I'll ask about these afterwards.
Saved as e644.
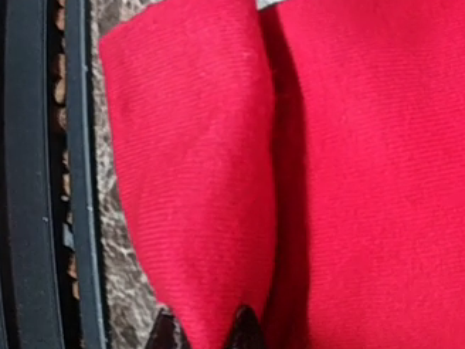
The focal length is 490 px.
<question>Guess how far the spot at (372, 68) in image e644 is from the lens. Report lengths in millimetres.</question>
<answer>It's about 82 mm away.</answer>
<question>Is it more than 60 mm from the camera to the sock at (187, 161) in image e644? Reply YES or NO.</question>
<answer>YES</answer>
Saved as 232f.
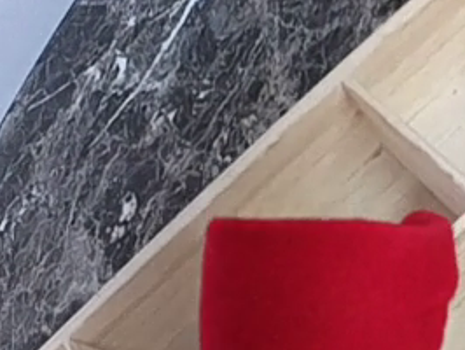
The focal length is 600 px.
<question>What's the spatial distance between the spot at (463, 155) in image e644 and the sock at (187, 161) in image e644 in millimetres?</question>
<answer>I'd say 47 mm.</answer>
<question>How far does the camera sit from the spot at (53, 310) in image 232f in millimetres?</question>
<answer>Somewhere near 320 mm.</answer>
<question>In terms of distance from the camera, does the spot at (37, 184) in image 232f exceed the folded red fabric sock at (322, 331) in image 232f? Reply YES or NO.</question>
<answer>YES</answer>
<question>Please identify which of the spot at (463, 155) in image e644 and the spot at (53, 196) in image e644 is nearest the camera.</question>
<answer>Pretty sure it's the spot at (463, 155) in image e644.</answer>
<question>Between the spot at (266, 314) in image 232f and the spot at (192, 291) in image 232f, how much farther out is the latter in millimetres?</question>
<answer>175 mm behind.</answer>
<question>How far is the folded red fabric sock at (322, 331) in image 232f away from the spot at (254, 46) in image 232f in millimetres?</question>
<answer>I'd say 267 mm.</answer>
